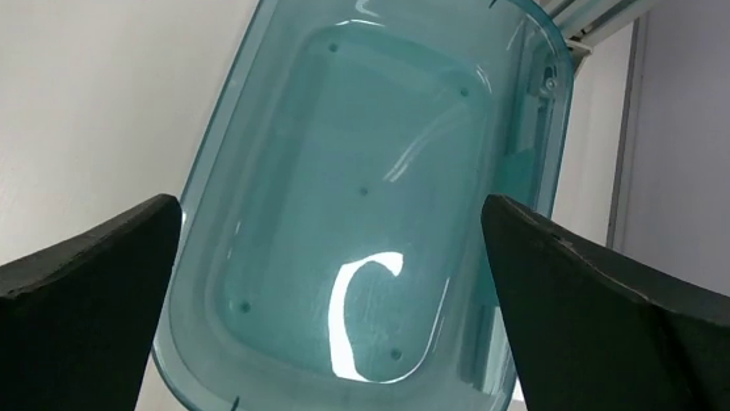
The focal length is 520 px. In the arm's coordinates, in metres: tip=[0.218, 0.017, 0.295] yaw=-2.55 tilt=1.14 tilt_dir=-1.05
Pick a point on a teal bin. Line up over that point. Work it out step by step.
Teal bin: pixel (238, 116)
Where the gripper would land: (283, 249)
Error right in the image ≈ -0.039 m
Error up in the image ≈ 0.094 m
Image right, in the arm's axes = (cos(yaw), sin(yaw)) = (cos(-2.55), sin(-2.55)) = (-0.830, -0.558)
Image up, in the arm's axes = (-sin(yaw), cos(yaw)) = (0.558, -0.830)
Move = error right × image right + error up × image up = -0.039 × (-0.830, -0.558) + 0.094 × (0.558, -0.830) = (0.085, -0.056) m
Goal = tip + move = (0.218, 0.017) + (0.085, -0.056) = (0.303, -0.039) m
Distance to move = √(0.085² + (-0.056)²) = 0.102 m
Already lined up (within 0.02 m)? 0.102 ≥ 0.02, so no
